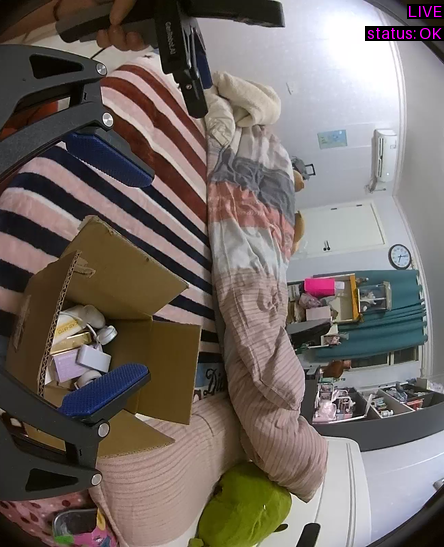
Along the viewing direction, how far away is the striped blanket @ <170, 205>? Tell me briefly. The striped blanket @ <170, 205> sits about 49.0 cm away.
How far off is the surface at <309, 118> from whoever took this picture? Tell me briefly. 175.8 cm.
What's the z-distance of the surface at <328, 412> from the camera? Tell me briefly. Roughly 108.9 cm.
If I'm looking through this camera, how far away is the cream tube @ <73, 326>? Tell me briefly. About 22.5 cm.
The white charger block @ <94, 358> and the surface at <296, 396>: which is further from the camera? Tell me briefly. The surface at <296, 396>, it's more distant.
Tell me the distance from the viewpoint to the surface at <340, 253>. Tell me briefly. Roughly 271.4 cm.
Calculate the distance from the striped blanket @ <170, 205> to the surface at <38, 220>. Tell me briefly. Just about 32.2 cm.
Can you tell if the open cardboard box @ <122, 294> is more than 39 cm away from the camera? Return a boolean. false
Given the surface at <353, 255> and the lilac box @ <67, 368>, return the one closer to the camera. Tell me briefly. The lilac box @ <67, 368> is nearer.
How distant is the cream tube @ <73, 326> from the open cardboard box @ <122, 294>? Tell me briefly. Looks like 9.0 cm.
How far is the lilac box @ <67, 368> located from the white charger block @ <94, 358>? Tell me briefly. roughly 4.3 cm
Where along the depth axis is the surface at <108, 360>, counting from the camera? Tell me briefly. I'd estimate 25.2 cm.
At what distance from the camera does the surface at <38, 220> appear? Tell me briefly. Approximately 21.5 cm.
